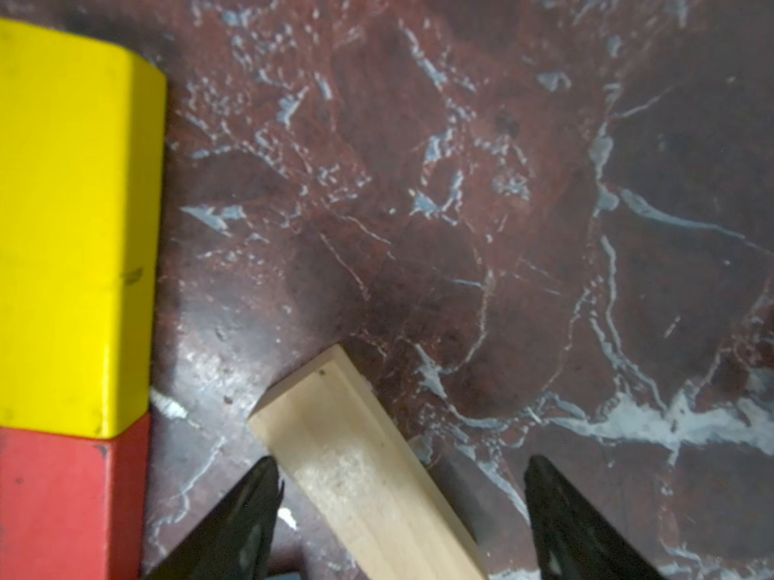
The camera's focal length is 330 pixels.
What distance lies between the plain-wood bar @ (366, 468) and the tips of the gripper? (Unit: cm) Number only.

1.1

